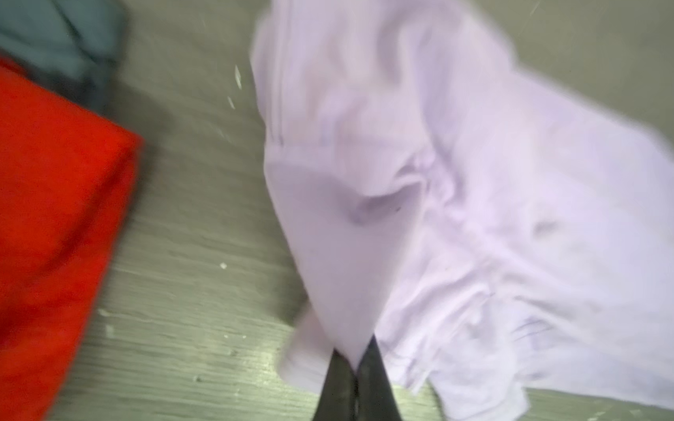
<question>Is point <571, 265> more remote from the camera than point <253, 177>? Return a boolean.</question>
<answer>true</answer>
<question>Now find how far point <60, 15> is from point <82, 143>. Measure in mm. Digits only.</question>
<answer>76</answer>
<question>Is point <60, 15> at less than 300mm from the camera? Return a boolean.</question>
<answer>true</answer>
